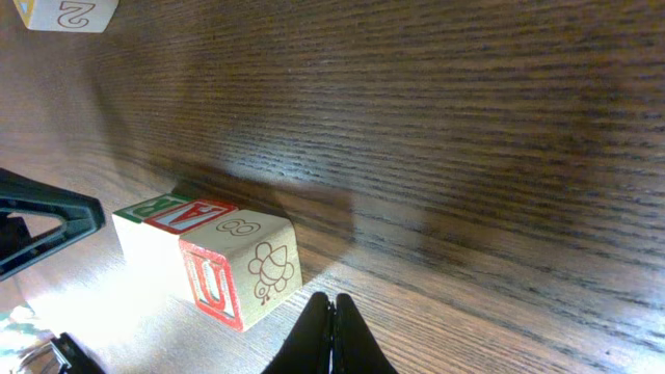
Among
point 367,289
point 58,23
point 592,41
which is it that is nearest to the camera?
point 592,41

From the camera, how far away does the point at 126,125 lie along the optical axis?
19.1 cm

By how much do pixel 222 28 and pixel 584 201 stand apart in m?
0.122

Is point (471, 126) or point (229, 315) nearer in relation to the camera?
point (471, 126)

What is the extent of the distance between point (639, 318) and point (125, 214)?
0.182 metres

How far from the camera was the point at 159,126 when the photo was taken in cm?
16.9

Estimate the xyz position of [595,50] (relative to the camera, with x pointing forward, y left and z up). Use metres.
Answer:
(0.064, -0.051, 0.026)

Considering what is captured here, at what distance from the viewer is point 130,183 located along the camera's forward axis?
0.695ft

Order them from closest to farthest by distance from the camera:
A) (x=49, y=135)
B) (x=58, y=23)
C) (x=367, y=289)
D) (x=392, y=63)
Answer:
(x=392, y=63) < (x=367, y=289) < (x=58, y=23) < (x=49, y=135)

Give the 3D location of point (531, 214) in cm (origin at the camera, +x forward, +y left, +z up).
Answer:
(7.9, -4.8, -0.7)

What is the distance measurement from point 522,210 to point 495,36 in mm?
40

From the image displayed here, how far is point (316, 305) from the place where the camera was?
0.271 ft

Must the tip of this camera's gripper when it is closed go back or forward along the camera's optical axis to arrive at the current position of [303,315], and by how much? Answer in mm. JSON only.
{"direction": "back", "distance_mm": 17}

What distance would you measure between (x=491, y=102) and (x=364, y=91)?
34 millimetres

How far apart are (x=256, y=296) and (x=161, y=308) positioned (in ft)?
0.554

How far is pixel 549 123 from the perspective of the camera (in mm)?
72

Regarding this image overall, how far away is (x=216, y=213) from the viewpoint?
142mm

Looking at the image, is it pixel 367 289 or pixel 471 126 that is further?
pixel 367 289

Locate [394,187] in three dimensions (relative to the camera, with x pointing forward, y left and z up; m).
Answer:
(0.099, -0.019, -0.001)

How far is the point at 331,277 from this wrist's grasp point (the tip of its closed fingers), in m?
0.031

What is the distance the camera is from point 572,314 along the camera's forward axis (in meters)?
0.080

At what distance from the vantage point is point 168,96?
0.156 meters

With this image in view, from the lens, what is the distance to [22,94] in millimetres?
298

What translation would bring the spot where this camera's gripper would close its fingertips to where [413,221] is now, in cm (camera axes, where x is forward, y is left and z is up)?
(0.4, -2.5, 2.4)

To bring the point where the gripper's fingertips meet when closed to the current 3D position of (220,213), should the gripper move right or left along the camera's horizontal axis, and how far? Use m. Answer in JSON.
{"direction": "left", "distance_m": 0.045}

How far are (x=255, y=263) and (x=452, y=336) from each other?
0.220 ft

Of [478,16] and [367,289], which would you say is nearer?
[478,16]
